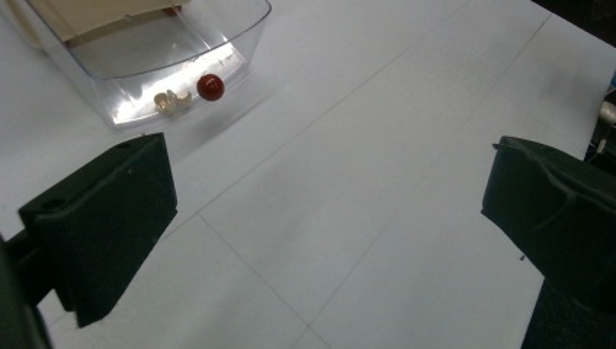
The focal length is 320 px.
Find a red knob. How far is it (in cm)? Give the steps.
Position in the image: (211, 87)
Opposite edges: (196, 87), (224, 87)
Size in pixels = 224 - 196 = 28 px
Actual size ~ 1.7 cm
Distance = focal length * actual size / size in pixels = 320 * 1.7 / 28 = 19.4 cm
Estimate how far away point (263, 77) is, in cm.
26.2
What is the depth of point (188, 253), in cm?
17.7
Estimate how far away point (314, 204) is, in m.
0.212
